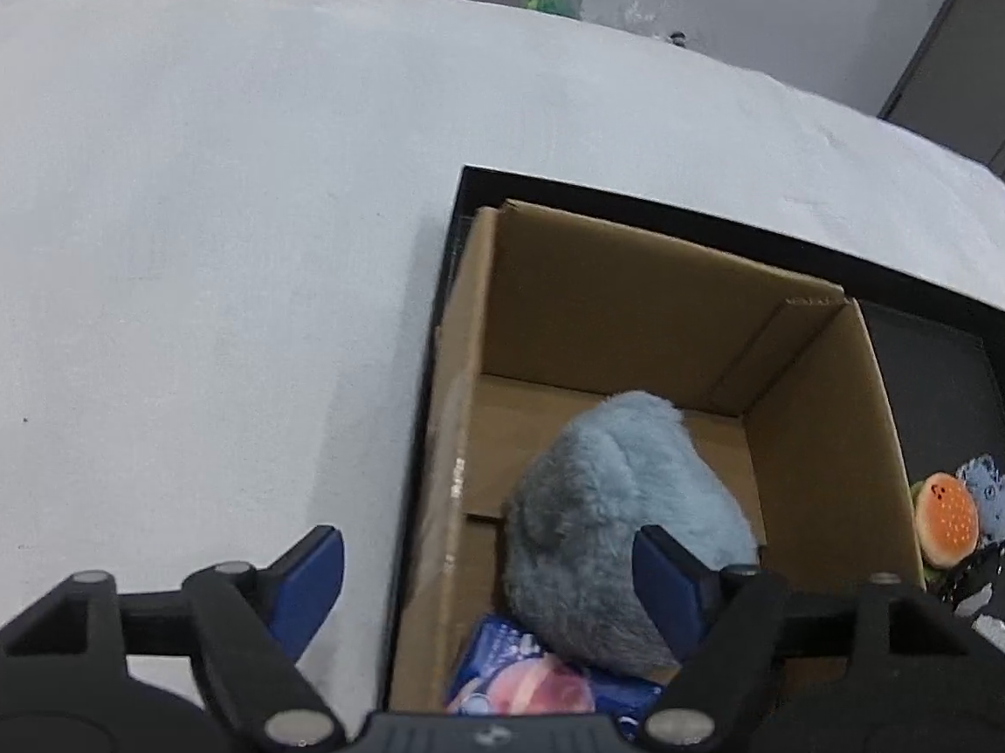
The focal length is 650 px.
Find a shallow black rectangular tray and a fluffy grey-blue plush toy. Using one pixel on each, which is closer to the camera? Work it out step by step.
Shallow black rectangular tray: at (952, 358), depth ≈ 36.4 cm
Fluffy grey-blue plush toy: at (622, 468), depth ≈ 18.0 cm
Depths: 18.0 < 36.4
Closer to the camera: fluffy grey-blue plush toy
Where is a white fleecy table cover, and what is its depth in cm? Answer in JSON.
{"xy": [122, 240], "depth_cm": 30.3}
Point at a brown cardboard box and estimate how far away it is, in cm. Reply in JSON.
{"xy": [564, 311], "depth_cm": 23.8}
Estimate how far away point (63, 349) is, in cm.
25.9
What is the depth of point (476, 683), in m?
0.183
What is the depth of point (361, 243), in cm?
32.9
